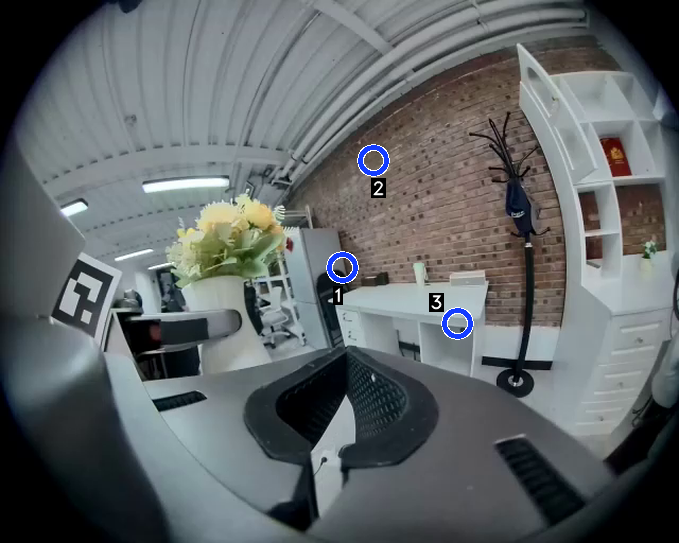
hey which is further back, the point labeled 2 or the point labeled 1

The point labeled 1.

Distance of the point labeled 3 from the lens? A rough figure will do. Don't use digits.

Sixty-four centimetres.

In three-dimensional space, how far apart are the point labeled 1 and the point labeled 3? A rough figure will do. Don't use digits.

One hundred fifty centimetres.

